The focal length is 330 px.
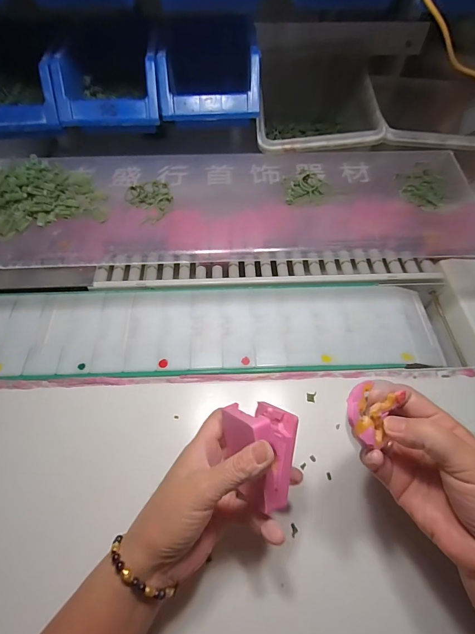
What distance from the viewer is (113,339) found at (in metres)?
0.40

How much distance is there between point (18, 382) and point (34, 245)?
0.517ft

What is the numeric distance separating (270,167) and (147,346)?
0.898ft

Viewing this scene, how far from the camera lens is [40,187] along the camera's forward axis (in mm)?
375

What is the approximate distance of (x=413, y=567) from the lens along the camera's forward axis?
29.0cm

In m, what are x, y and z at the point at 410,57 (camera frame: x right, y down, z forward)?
(0.271, -0.406, 0.516)

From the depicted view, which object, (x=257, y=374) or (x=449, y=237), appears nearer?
(x=257, y=374)

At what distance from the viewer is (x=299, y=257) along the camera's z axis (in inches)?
13.75

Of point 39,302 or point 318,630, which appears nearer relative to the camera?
point 318,630

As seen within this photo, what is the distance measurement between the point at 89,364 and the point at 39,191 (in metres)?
0.20

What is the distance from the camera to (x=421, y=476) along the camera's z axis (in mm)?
245

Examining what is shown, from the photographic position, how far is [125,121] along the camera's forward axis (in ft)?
1.34

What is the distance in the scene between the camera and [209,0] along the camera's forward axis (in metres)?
0.45

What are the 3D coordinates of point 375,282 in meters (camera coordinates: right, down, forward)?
(0.193, -0.048, 0.459)

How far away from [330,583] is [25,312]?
0.45 metres

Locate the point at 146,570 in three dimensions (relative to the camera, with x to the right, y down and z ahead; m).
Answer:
(-0.061, 0.169, 0.219)

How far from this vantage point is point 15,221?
364 millimetres

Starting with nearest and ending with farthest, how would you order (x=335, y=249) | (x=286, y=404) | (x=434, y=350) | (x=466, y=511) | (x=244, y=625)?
(x=466, y=511) < (x=244, y=625) < (x=286, y=404) < (x=434, y=350) < (x=335, y=249)

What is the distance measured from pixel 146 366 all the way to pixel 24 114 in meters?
0.36

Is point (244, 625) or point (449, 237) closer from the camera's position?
point (244, 625)

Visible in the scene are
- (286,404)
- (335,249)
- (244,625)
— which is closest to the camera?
(244,625)

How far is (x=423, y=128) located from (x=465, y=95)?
0.07 m

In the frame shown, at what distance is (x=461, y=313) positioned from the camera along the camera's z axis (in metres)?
0.44
